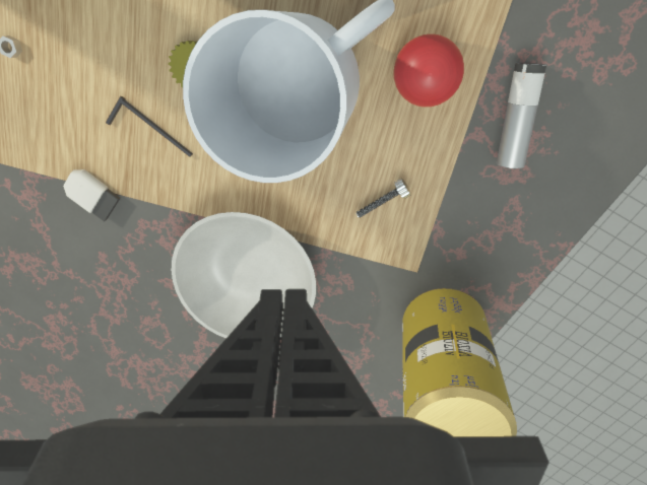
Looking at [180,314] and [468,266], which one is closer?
[468,266]

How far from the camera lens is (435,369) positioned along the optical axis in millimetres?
298

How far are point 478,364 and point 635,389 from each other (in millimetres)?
1059

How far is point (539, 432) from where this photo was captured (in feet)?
3.957

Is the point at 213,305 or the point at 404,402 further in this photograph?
the point at 213,305

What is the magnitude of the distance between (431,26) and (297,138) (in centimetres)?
11.4

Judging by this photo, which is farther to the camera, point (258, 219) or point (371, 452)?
point (258, 219)

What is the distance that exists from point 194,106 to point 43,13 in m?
0.169

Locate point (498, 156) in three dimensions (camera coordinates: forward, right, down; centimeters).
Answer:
(32.8, 11.8, -5.8)

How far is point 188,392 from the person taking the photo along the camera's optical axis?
100mm

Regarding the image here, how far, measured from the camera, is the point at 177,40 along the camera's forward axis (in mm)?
335

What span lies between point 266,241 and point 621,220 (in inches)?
33.79

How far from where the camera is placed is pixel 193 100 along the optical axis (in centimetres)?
26.5

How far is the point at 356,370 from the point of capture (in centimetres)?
43.2

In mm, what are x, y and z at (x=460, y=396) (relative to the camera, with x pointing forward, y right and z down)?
(277, 78, 88)

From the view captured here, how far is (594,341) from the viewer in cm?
108.0

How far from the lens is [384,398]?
44.0cm
